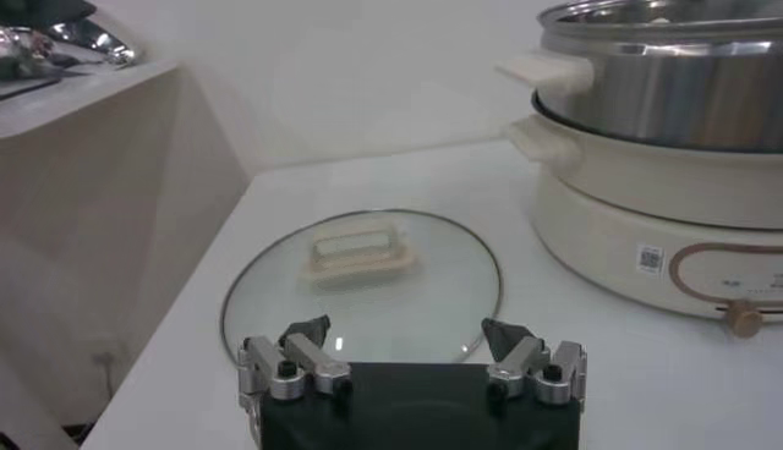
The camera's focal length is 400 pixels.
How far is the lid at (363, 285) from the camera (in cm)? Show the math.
Physical span ≈ 28.0 cm
Endpoints: (234, 284), (501, 287)
Apparent span = √((501 − 234)² + (287 − 284)²) = 267 px
Distance = focal length × physical span / apparent span = 400 × 28.0 / 267 = 41.9 cm
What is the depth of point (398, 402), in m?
0.142
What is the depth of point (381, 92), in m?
0.660
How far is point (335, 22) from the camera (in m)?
0.607
